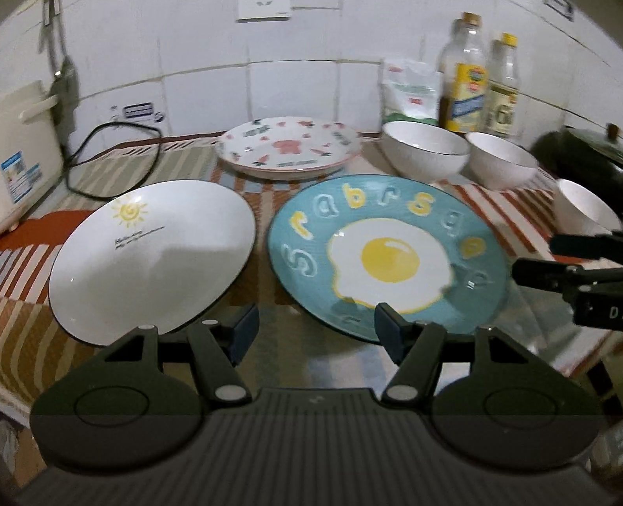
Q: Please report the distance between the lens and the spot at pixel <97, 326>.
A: 167 millimeters
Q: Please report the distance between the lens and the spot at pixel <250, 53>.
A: 388 millimeters
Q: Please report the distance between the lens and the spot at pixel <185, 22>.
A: 328 millimeters
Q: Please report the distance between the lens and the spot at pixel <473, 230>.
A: 248 millimeters
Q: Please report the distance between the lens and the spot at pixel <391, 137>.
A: 321 millimeters
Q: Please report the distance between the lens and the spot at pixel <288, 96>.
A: 450 millimeters
